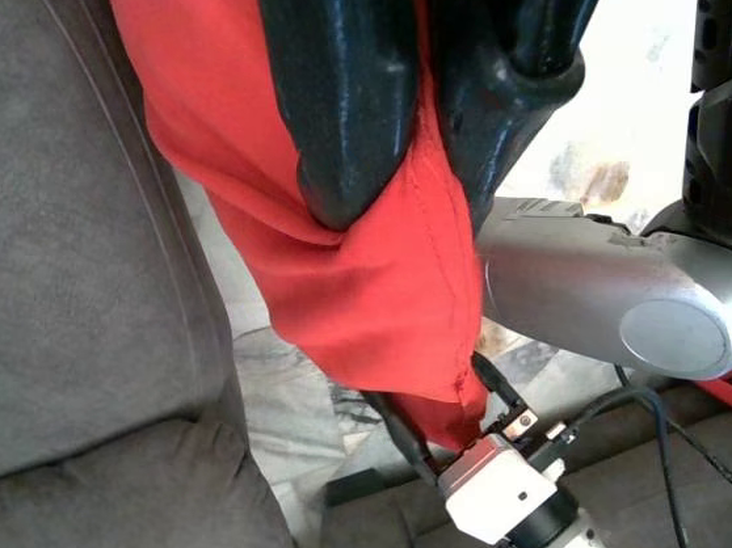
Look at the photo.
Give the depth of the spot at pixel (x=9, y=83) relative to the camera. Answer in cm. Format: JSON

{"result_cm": 33.5}

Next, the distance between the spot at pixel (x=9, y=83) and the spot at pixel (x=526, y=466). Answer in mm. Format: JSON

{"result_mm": 398}

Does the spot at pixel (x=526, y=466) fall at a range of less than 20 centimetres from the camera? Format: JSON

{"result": false}

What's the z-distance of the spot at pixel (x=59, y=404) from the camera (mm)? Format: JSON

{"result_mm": 438}

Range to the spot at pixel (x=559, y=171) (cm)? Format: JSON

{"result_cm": 100.8}

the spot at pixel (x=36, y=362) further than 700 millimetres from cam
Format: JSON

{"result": false}

